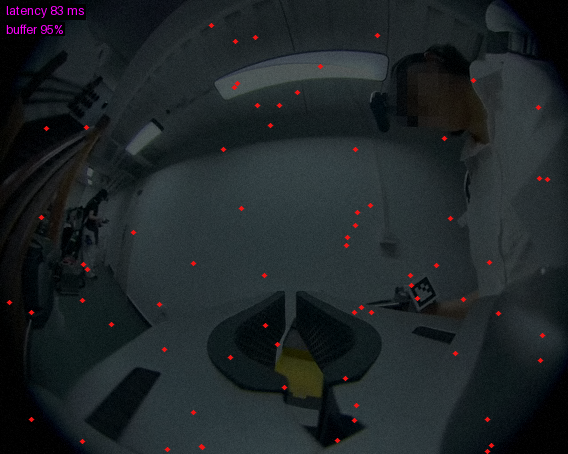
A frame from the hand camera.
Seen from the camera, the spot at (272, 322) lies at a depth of 84 mm.
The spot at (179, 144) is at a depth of 1597 mm.
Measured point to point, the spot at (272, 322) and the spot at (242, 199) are 1005 mm apart.
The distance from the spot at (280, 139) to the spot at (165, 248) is 1562 mm.
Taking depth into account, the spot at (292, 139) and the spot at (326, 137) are 289 mm apart.
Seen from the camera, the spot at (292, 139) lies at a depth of 1051 mm.
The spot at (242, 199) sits 993 mm from the camera.
